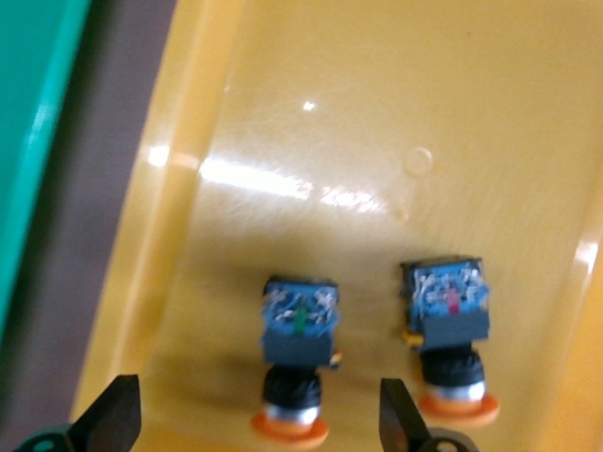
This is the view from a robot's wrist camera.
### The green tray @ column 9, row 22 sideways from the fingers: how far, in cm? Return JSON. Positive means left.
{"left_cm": 13.2}

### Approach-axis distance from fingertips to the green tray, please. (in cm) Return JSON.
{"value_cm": 7.2}

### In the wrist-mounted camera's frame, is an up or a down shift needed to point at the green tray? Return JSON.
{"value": "up"}

